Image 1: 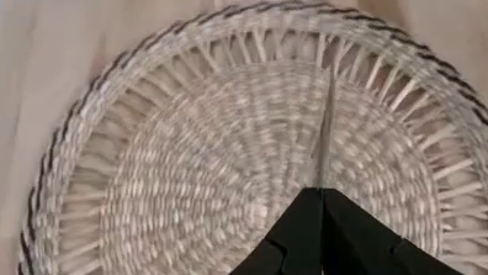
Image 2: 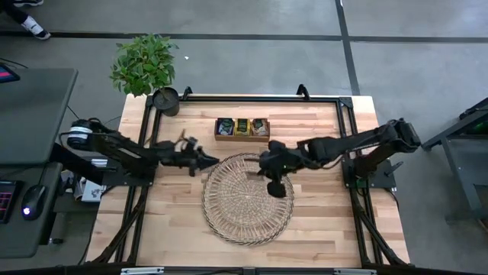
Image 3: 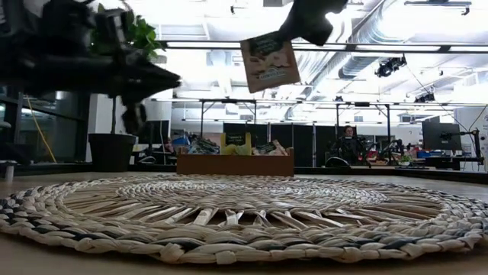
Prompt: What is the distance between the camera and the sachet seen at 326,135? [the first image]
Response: around 303 mm

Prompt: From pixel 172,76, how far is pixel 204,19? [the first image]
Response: around 65 mm

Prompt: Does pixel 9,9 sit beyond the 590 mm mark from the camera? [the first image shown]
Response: no

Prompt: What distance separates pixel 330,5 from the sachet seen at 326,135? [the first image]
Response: around 129 mm

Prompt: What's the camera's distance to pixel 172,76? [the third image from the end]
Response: around 353 mm

